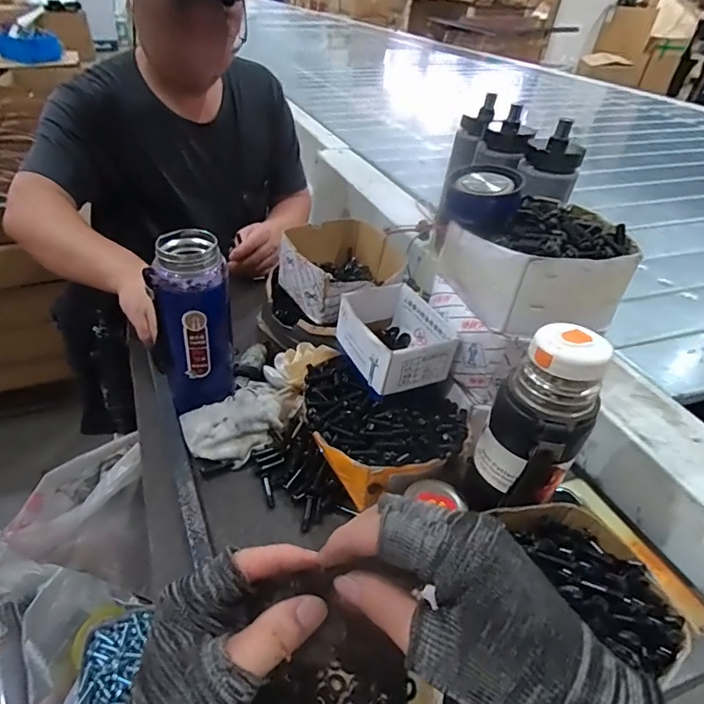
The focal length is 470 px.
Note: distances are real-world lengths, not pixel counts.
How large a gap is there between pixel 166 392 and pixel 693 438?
0.589 m

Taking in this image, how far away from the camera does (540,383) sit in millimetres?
401

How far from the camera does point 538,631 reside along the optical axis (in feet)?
0.656

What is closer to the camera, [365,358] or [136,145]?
[365,358]

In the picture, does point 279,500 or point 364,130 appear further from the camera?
point 364,130

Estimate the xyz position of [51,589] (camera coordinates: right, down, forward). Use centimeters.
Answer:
(-59.1, 46.5, 84.1)

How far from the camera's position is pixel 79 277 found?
2.119ft

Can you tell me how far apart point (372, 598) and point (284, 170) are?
101.6 centimetres

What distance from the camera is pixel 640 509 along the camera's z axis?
21.12 inches

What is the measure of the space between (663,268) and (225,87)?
2.854ft

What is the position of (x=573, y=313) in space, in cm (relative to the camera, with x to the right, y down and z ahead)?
(20.2, -3.4, 47.5)

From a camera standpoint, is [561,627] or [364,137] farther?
[364,137]

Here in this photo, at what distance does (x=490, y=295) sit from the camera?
1.556 ft

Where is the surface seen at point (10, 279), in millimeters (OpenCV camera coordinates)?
(-863, -181, 1105)

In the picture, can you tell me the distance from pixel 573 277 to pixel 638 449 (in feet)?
0.717

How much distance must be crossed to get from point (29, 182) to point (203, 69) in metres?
0.356

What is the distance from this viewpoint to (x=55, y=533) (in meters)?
0.635

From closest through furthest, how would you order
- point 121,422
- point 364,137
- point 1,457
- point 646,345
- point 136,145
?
point 646,345
point 121,422
point 136,145
point 1,457
point 364,137

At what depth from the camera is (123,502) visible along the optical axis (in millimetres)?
661

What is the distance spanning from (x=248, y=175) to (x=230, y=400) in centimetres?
62.1

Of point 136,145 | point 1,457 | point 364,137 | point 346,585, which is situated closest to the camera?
point 346,585

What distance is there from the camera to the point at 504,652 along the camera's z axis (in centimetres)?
19.7

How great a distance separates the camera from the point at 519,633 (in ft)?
0.651
